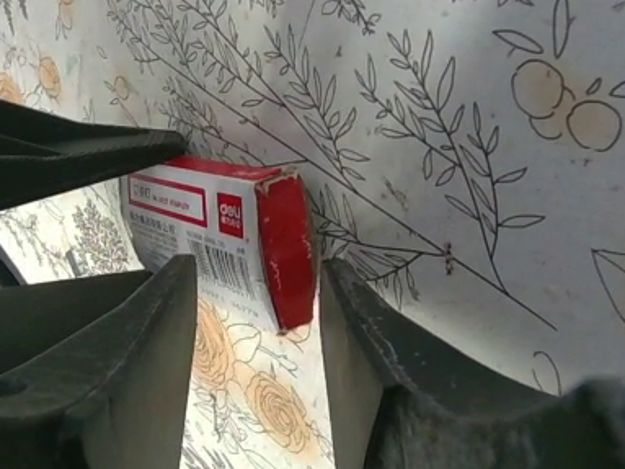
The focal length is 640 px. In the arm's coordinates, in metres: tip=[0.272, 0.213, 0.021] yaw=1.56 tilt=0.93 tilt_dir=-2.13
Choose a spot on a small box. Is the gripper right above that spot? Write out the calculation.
Small box: at (239, 218)
Going straight down, the gripper lands at: (257, 268)
Error right in the image ≈ -0.007 m
Error up in the image ≈ 0.010 m
Image right, in the arm's axes = (cos(yaw), sin(yaw)) = (cos(1.56), sin(1.56)) = (0.011, 1.000)
Image up, in the arm's axes = (-sin(yaw), cos(yaw)) = (-1.000, 0.011)
Move = error right × image right + error up × image up = -0.007 × (0.011, 1.000) + 0.010 × (-1.000, 0.011) = (-0.010, -0.007) m
Target = tip + move = (0.272, 0.213) + (-0.010, -0.007) = (0.262, 0.206) m
Length of the move = √((-0.010)² + (-0.007)²) = 0.012 m
Lined up (within 0.02 m)? 0.012 < 0.02, so yes
